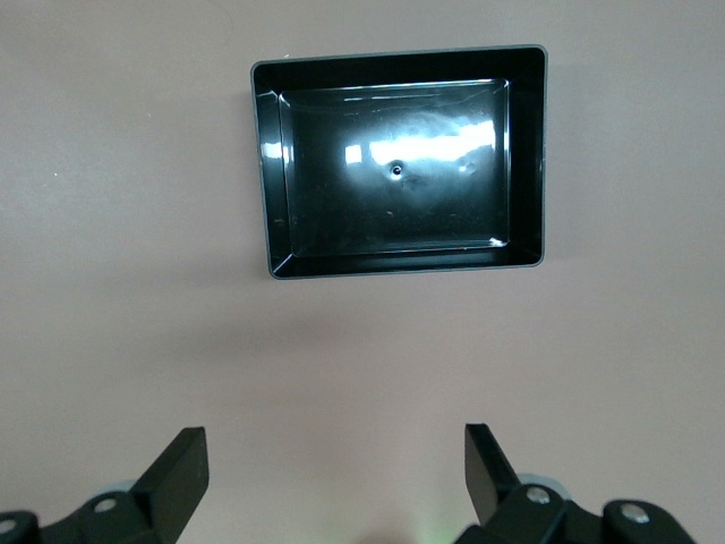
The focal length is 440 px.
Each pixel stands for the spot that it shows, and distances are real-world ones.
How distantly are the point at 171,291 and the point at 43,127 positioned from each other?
0.272 m

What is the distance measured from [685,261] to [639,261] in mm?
65

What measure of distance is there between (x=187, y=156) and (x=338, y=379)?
0.374 metres

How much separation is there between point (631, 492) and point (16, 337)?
960mm

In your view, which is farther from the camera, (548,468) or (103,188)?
(548,468)

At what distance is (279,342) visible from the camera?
2.088 ft

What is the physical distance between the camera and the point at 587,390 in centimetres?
64.5

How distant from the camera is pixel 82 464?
0.679m

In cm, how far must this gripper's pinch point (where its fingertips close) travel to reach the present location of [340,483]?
58.3

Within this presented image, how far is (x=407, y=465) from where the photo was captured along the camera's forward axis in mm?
673

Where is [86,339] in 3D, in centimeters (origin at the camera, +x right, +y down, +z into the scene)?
(-40.9, 9.6, 63.8)

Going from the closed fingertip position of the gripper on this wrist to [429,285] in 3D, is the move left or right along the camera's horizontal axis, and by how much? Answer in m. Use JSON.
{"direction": "right", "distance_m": 0.101}

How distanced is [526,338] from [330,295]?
0.289 m

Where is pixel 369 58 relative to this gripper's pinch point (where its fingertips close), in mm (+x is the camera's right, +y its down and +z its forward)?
(16, -295, 314)

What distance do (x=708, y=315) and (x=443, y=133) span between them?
1.510 ft

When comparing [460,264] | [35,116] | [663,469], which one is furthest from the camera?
[663,469]

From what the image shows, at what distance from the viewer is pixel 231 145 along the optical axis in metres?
0.582

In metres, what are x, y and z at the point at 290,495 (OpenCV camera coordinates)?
(-0.118, 0.349, 0.686)

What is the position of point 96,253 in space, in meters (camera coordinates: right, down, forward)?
(-0.377, -0.029, 0.611)

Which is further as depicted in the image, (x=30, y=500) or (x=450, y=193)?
(x=30, y=500)

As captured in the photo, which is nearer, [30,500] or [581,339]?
[581,339]

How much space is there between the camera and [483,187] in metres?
0.592

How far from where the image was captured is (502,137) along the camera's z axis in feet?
1.901

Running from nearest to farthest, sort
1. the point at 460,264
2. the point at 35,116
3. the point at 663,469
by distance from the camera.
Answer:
the point at 460,264 → the point at 35,116 → the point at 663,469

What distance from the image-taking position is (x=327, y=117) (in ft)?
1.887

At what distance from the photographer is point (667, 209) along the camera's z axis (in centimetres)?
59.3

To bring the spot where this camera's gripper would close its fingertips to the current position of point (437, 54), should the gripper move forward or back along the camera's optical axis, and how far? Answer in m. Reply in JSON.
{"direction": "forward", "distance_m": 0.315}
